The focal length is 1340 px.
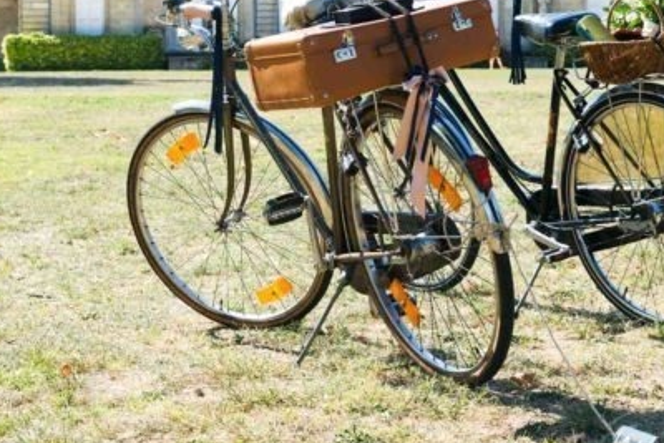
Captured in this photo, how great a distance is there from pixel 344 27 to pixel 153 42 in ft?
155

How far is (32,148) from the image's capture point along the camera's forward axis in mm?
13024

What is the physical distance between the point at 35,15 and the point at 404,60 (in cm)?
5019

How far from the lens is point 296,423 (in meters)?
3.77

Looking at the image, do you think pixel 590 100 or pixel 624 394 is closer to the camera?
pixel 624 394

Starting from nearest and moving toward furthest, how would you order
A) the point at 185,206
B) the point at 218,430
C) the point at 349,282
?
1. the point at 218,430
2. the point at 349,282
3. the point at 185,206

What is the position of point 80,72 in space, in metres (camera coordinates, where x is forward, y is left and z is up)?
(44.60, 8.29, 4.94)

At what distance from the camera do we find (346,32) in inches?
157

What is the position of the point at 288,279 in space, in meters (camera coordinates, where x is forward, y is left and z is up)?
(5.18, 0.17, -0.22)

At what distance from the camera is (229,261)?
18.2ft

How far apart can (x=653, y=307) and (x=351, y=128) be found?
4.90 ft

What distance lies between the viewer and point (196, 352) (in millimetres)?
4687

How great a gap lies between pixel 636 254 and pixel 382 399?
6.58 feet

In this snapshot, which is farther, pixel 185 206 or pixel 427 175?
pixel 185 206

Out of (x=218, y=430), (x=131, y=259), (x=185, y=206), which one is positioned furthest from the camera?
(x=131, y=259)

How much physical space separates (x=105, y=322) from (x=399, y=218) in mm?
1381

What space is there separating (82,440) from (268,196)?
186 centimetres

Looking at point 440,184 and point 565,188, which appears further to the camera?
point 565,188

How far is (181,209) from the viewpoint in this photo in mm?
5432

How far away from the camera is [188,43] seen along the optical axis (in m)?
5.10

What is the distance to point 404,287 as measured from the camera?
14.2ft

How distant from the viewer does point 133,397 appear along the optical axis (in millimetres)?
4074

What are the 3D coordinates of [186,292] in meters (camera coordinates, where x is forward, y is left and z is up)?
(5.22, 0.56, -0.27)
